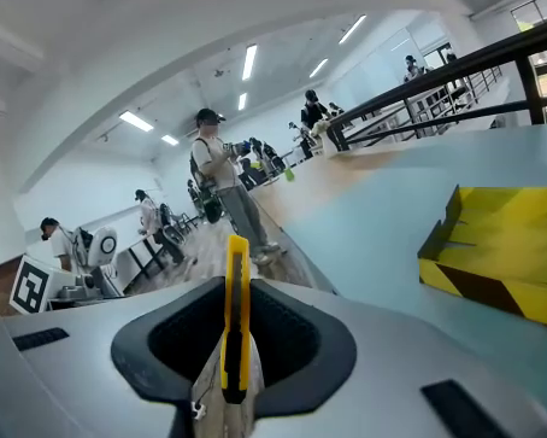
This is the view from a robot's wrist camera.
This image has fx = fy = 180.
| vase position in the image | not in the image |
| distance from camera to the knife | 0.3 ft |
